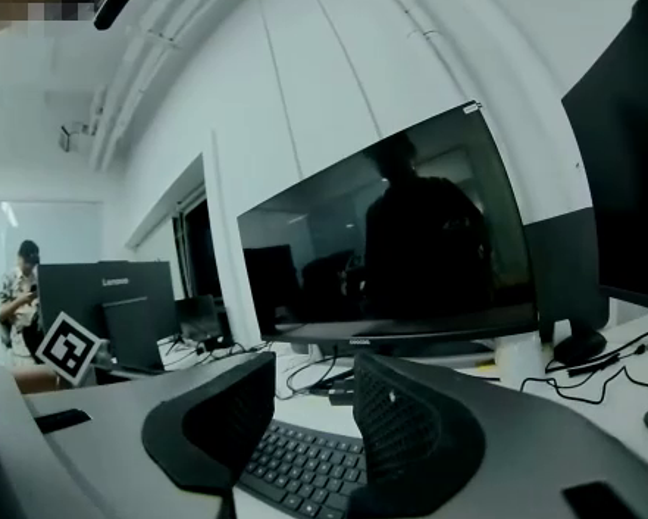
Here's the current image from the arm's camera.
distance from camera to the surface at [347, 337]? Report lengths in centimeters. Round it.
44 centimeters

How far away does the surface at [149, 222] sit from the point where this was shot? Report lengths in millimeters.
1743 millimeters

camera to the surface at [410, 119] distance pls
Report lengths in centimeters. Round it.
54 centimeters

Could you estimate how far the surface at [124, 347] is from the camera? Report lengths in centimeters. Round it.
52 centimeters

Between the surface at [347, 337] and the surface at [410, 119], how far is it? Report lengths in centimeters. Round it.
59 centimeters

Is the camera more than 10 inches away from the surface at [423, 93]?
yep

